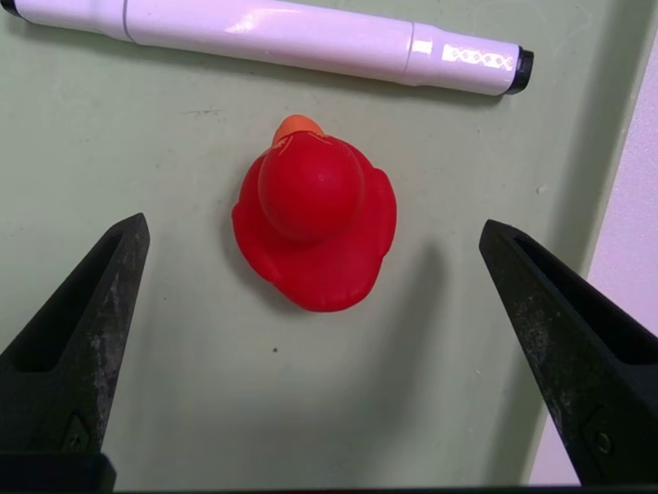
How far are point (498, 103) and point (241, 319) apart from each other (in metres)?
0.11

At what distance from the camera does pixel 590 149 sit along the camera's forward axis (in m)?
0.15

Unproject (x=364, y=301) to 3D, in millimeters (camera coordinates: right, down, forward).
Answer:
(11, 18, 148)

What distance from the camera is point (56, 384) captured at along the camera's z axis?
0.215 ft

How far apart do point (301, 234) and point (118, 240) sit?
44 millimetres

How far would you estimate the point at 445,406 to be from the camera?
0.504 ft

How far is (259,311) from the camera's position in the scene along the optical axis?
0.475 ft

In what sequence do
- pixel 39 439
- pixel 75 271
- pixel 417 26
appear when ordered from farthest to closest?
1. pixel 417 26
2. pixel 75 271
3. pixel 39 439

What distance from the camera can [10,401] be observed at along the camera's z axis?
0.203 ft

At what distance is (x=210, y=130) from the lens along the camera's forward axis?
5.44 inches

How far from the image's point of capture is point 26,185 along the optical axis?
134 mm

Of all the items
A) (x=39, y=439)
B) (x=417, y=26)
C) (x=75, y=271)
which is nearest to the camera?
(x=39, y=439)

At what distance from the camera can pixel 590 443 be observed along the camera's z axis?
0.273ft

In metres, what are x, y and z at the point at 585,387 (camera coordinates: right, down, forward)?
(0.045, 0.025, 0.085)

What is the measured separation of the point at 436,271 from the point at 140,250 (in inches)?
3.59

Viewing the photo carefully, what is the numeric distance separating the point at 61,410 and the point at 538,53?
15.8 centimetres

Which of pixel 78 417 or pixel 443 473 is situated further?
pixel 443 473

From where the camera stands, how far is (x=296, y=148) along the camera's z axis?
10.3 cm

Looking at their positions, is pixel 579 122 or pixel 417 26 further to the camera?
pixel 579 122

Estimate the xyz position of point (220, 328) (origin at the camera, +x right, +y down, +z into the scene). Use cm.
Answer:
(-3.5, 2.6, 14.4)

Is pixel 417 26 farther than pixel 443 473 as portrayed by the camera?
No

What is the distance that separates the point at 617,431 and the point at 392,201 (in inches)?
2.89
